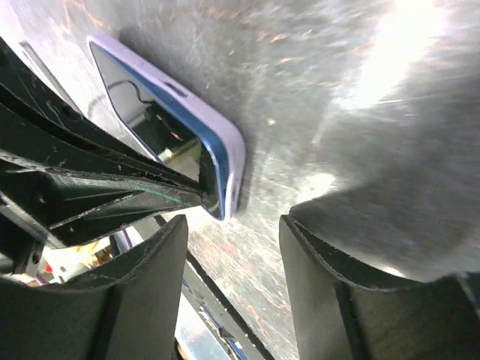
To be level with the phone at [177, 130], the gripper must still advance 4.7 centimetres.
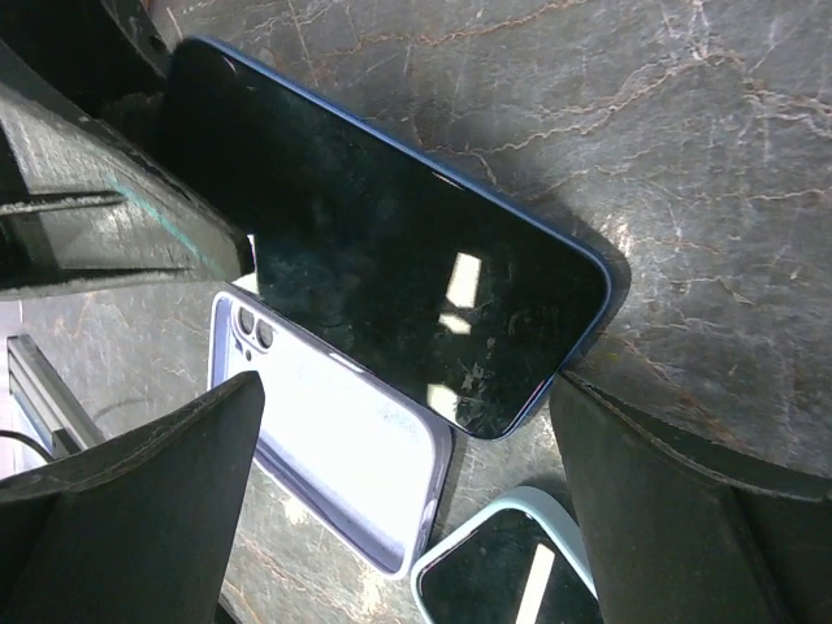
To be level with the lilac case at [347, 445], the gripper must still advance 1.9 centimetres.
